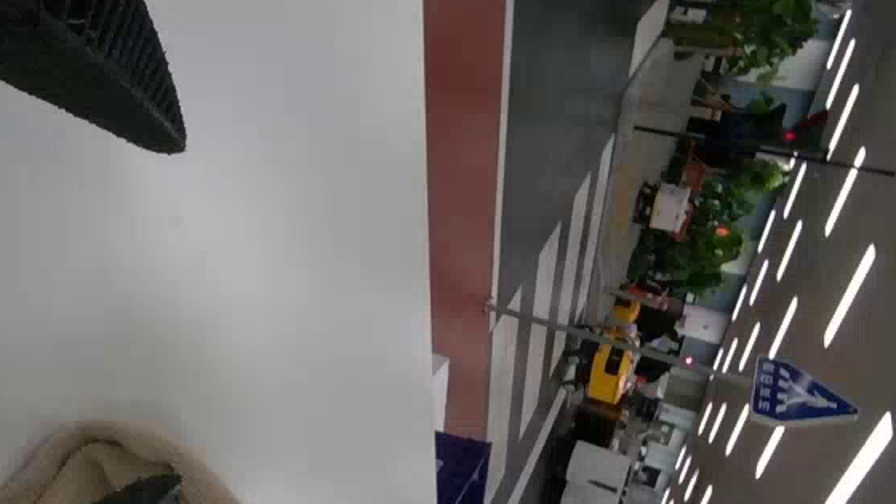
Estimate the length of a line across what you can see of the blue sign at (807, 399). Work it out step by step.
Physical size ≈ 49.6 cm
Endpoints: (754, 388), (856, 409)
Size in the image = √((856 - 754)² + (409 - 388)²) = 104 px
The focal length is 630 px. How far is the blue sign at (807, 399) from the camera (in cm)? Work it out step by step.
Distance from the camera = focal length · physical size / size in the image = 630 · 49.6 / 104 = 300.5 cm
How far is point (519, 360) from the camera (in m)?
5.211
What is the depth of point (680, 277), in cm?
985.2
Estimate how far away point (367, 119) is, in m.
0.463
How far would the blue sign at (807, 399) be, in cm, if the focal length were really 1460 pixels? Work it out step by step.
Distance from the camera = focal length · physical size / size in the image = 1460 · 49.6 / 104 = 696.3 cm
